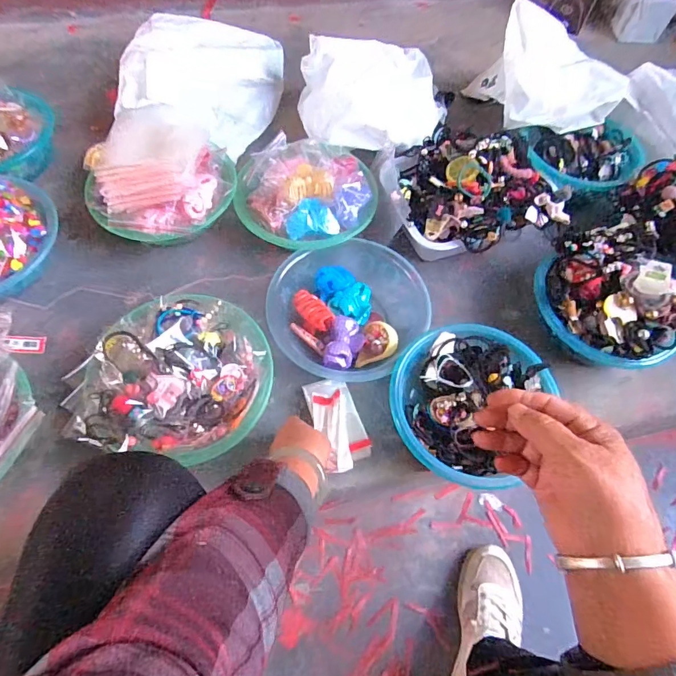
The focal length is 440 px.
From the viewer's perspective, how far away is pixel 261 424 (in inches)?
24.87

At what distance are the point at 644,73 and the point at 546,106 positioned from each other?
0.21 m

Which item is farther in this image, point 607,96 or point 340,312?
point 607,96

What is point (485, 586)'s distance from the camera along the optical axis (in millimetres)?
675

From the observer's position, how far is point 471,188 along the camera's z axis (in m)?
0.70

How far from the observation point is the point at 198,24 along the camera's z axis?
92.6cm

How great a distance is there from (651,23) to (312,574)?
5.002ft

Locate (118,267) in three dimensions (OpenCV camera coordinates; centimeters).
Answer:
(-37.2, -12.0, 75.0)

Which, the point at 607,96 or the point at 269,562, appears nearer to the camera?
the point at 269,562

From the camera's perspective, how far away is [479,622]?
0.64 m

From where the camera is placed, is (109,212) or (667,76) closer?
(109,212)

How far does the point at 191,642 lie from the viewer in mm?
246

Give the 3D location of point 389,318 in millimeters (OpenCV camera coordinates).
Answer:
(87, -32, 749)

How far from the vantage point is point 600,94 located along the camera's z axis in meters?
0.83

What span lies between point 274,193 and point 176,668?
0.65 meters

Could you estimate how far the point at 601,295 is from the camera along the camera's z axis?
0.67 metres

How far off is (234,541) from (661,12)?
1548 millimetres

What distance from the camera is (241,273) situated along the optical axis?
764mm

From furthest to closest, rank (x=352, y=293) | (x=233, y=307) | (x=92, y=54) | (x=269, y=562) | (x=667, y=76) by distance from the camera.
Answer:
1. (x=92, y=54)
2. (x=667, y=76)
3. (x=352, y=293)
4. (x=233, y=307)
5. (x=269, y=562)

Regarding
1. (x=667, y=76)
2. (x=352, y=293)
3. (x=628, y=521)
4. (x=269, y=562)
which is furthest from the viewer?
(x=667, y=76)

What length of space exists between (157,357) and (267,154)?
1.402 feet

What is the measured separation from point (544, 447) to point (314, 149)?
2.153 feet

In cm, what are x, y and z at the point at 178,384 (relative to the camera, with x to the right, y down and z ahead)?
(-20.2, 5.9, 55.9)
